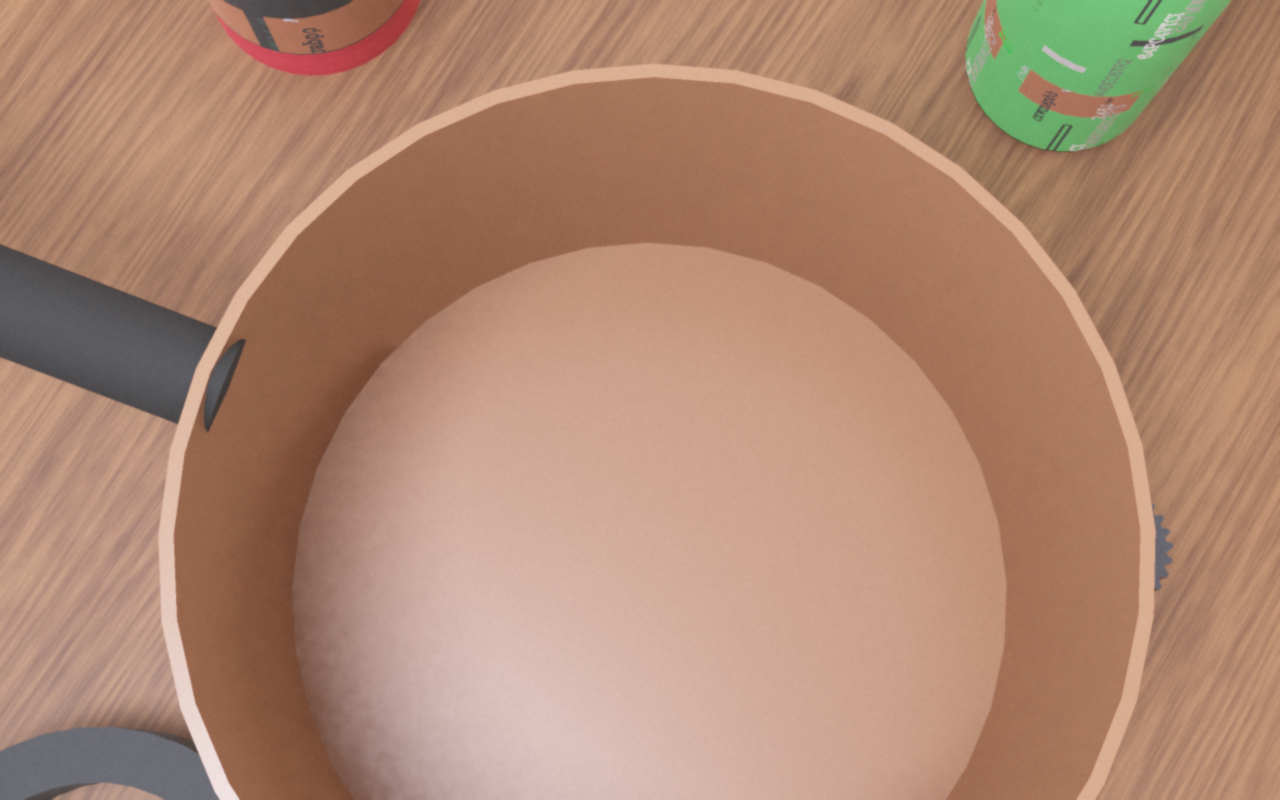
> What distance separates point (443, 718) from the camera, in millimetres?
449
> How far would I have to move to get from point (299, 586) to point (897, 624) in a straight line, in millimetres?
157
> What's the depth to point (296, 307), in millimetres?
385
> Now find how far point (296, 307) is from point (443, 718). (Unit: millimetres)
124
